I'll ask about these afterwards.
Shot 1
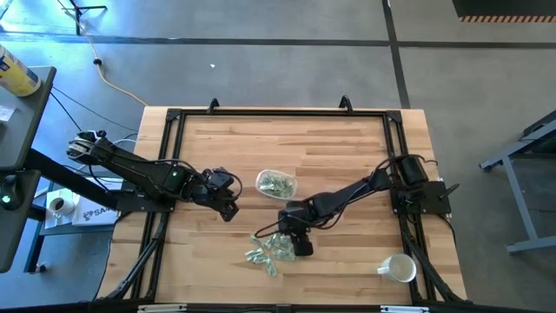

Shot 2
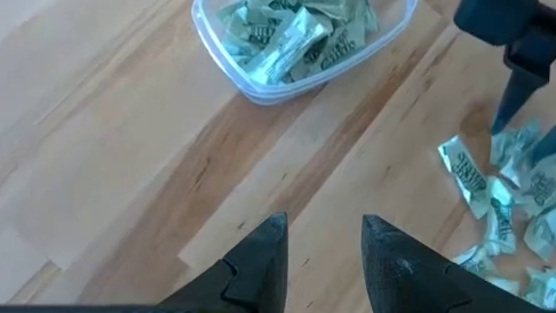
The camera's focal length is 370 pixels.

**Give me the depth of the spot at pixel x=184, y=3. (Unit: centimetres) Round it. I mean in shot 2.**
28 centimeters

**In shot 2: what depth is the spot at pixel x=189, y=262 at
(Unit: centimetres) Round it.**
23 centimeters

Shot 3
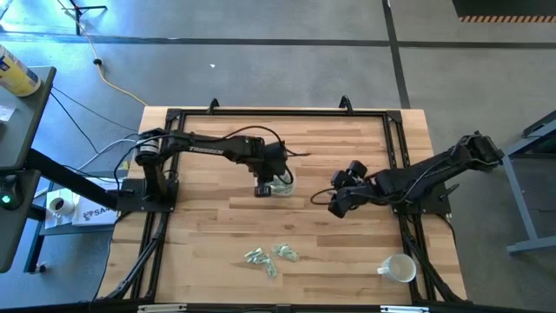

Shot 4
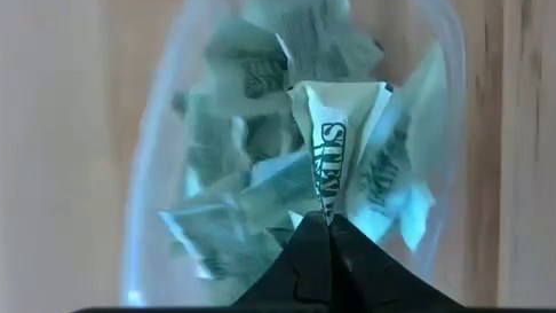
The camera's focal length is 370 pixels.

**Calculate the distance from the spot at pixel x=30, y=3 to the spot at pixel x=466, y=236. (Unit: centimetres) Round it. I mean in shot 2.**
34 centimeters

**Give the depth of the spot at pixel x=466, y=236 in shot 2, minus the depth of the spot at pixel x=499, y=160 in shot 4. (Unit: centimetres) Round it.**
10 centimeters

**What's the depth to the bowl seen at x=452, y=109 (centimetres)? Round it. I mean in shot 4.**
17 centimeters

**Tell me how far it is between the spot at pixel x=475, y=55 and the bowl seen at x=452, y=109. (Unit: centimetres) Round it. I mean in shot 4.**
3 centimeters

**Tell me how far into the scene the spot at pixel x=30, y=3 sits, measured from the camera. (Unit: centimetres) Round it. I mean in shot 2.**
26 centimeters

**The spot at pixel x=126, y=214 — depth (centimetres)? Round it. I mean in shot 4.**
17 centimeters

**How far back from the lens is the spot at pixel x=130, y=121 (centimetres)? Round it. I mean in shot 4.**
17 centimeters

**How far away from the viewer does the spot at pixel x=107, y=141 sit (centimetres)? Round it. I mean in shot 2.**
24 centimeters

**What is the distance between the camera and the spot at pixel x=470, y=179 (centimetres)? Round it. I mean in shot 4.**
17 centimeters

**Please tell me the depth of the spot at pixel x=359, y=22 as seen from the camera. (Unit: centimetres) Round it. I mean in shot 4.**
17 centimeters

